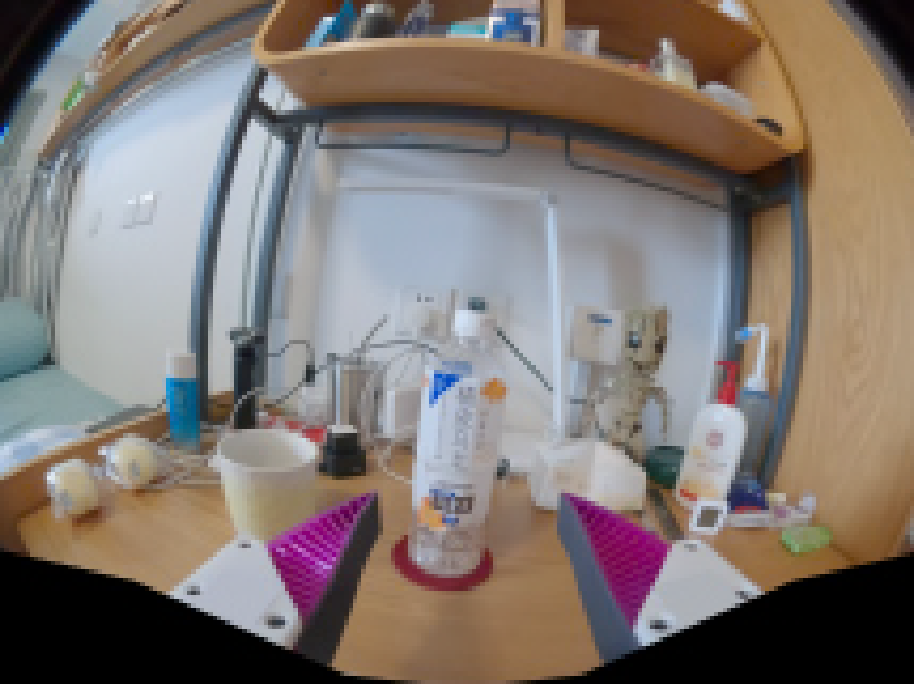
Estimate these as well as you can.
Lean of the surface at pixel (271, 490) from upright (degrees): 6 deg
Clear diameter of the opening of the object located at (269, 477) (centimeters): 8.4 cm
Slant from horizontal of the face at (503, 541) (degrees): 0 deg
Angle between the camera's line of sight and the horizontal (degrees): 6 deg
